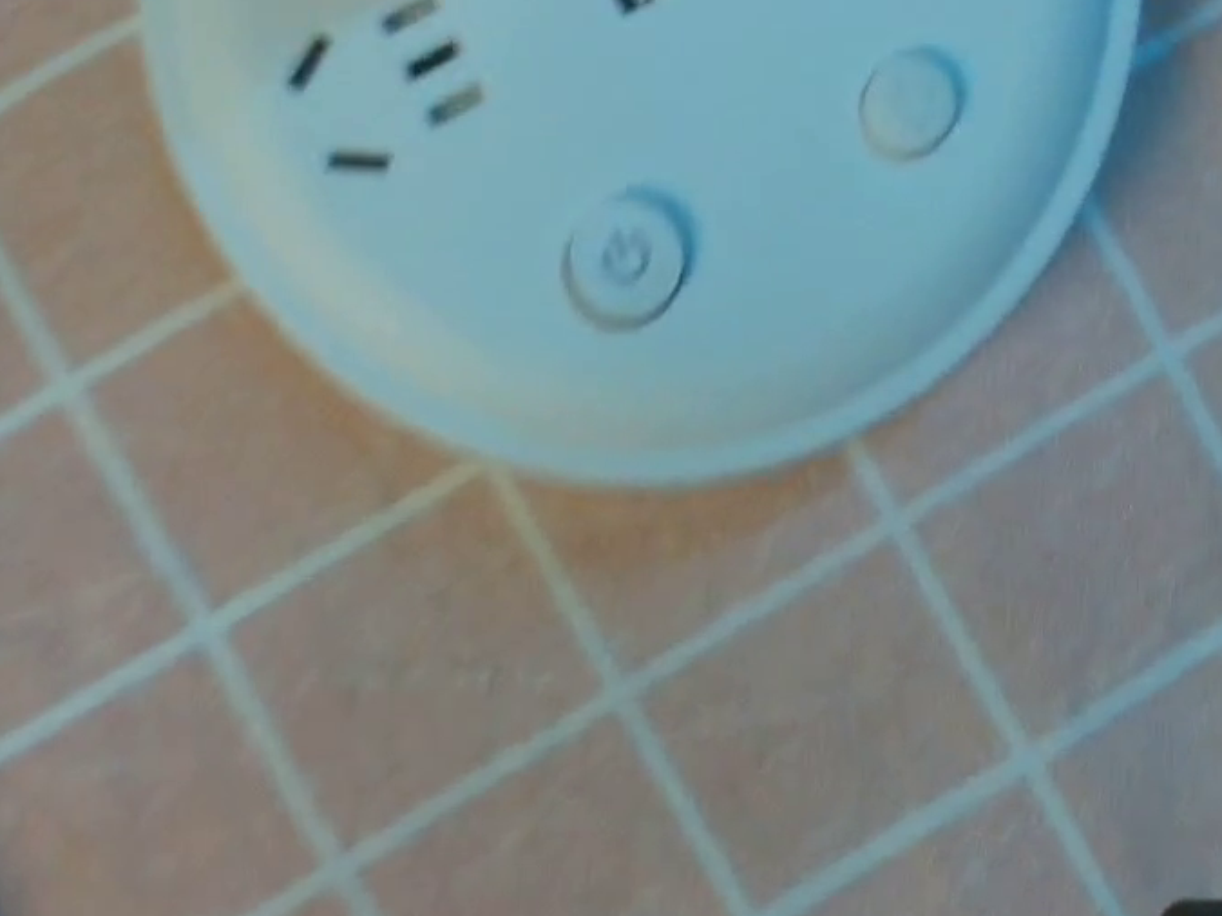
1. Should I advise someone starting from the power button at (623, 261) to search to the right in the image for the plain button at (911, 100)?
Yes
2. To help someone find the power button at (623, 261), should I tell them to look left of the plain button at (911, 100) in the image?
Yes
